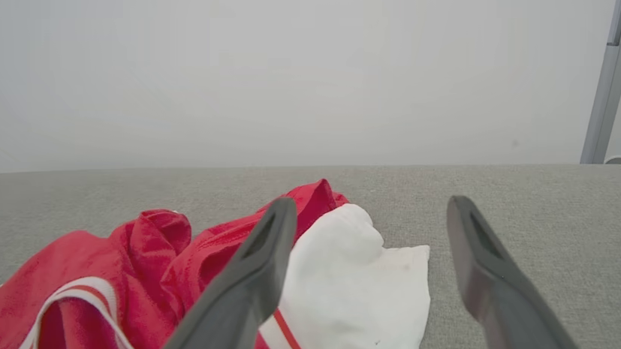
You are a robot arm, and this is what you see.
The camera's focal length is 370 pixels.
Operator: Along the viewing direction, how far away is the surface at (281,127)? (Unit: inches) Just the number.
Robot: 23.5
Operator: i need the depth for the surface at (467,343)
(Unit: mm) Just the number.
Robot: 216
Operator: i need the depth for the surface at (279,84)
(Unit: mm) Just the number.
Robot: 561
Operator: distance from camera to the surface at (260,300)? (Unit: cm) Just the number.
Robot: 9.0
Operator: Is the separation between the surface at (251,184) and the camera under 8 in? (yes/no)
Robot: no
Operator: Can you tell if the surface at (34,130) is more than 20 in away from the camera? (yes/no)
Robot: yes
